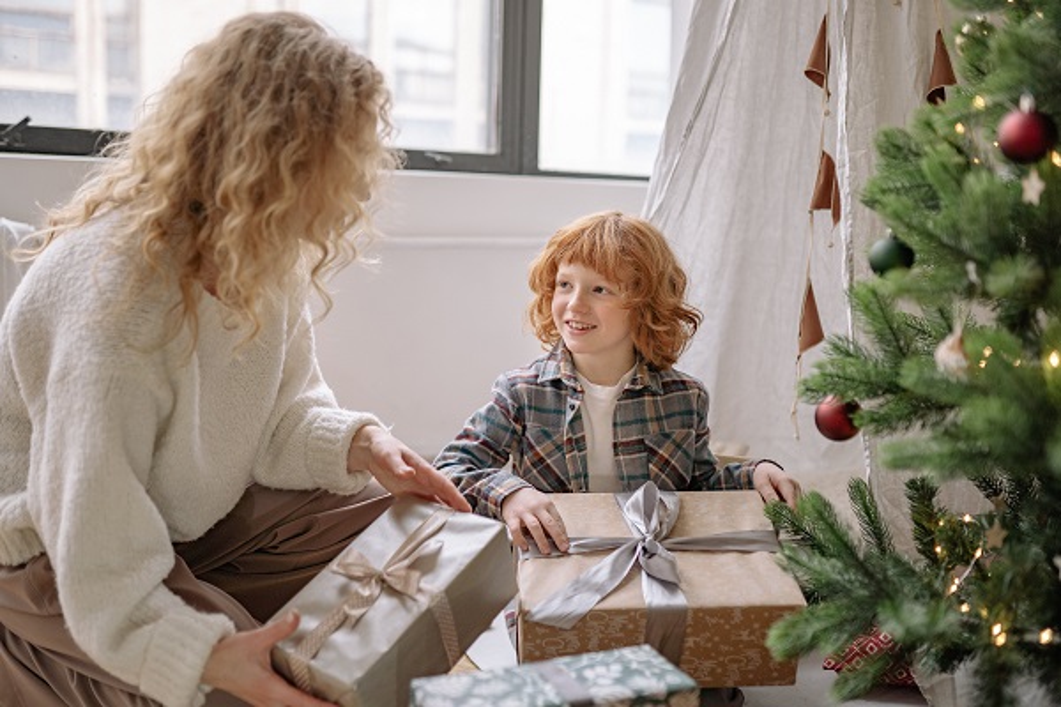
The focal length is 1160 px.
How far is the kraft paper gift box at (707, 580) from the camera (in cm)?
146.9
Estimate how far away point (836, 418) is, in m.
1.304
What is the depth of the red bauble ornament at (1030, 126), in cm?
109.6
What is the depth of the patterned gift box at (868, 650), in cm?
168.2
